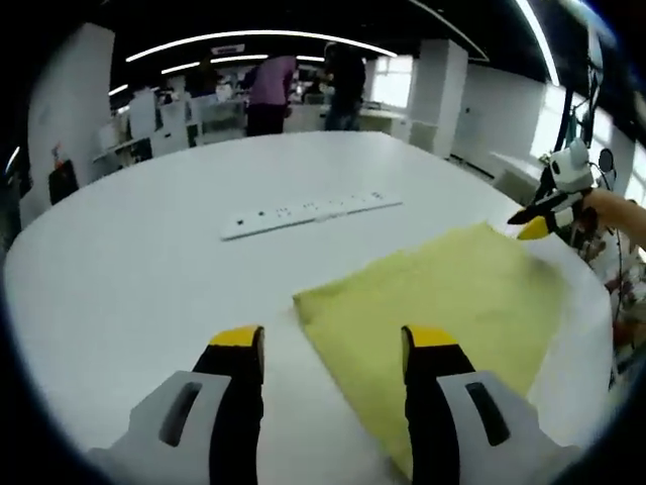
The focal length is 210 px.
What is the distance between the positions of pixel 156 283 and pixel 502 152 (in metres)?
5.009

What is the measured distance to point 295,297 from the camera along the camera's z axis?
6.96 inches

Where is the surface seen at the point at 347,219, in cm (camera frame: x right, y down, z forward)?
(2.2, -2.6, 30.5)

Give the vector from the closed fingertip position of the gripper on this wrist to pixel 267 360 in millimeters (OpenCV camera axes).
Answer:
(-47, 44, 18)

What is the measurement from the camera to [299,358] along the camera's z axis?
0.147 meters

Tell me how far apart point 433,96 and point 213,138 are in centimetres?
386.2

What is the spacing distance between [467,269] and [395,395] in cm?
18.4

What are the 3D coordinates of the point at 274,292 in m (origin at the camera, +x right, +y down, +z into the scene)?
(-0.055, 0.052, 0.196)

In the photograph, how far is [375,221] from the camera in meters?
0.307

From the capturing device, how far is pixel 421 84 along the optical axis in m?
3.256

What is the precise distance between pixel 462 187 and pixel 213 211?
1.870 feet

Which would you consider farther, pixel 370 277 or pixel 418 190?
pixel 418 190

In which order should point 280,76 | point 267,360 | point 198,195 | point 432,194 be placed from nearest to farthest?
point 267,360 < point 198,195 < point 432,194 < point 280,76

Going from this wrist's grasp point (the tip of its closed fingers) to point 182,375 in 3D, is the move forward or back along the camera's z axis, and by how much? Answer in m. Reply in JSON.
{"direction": "back", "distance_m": 0.070}

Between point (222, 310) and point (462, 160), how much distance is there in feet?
17.048

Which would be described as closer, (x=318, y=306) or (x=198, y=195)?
(x=318, y=306)

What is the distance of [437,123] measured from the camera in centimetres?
331.4

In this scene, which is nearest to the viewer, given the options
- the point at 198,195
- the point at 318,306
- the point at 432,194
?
the point at 318,306

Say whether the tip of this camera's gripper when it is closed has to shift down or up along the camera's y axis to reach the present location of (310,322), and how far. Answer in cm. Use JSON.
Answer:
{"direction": "down", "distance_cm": 2.1}

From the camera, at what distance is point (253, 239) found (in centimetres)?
25.3

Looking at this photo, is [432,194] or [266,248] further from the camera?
[432,194]

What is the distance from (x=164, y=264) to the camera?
20.1 centimetres

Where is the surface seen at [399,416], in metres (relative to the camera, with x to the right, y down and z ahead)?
(0.047, 0.124, 0.105)

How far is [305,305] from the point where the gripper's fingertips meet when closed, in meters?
0.060

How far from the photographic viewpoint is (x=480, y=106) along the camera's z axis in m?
3.098

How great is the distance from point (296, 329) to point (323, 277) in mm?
66

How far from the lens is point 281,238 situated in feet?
0.850
